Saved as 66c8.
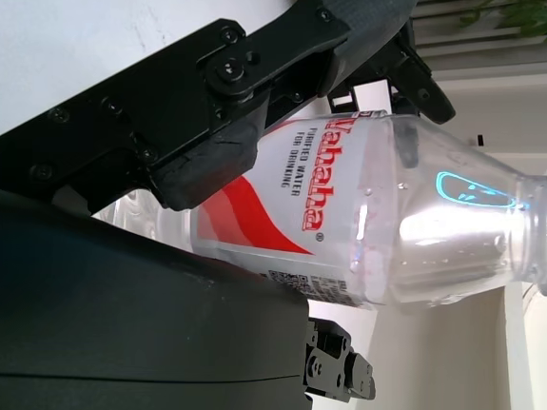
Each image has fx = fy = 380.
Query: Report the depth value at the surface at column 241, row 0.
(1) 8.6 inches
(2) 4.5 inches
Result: (1)
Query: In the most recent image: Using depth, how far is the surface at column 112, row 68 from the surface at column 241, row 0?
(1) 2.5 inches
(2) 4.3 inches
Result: (2)
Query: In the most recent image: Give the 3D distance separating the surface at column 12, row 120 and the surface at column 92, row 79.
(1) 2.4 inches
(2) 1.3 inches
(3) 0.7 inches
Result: (2)
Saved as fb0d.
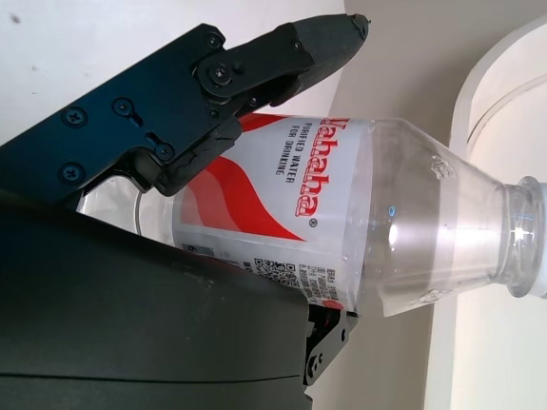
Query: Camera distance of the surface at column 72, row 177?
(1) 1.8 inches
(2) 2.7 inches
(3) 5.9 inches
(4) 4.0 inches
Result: (2)
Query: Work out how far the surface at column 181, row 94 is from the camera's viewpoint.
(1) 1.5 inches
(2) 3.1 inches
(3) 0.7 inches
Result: (2)
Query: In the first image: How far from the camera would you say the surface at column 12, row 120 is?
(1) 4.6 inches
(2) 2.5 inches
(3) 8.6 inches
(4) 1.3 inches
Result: (1)
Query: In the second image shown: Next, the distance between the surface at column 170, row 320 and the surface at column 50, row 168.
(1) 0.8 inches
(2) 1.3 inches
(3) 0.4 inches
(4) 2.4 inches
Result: (2)
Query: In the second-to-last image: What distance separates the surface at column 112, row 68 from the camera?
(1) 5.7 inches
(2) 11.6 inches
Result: (1)
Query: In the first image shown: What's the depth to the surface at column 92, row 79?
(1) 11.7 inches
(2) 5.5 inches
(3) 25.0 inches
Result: (2)
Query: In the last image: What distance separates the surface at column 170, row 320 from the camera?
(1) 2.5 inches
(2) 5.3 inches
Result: (1)
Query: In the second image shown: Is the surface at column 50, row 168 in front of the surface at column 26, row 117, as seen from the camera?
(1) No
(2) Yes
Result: (2)
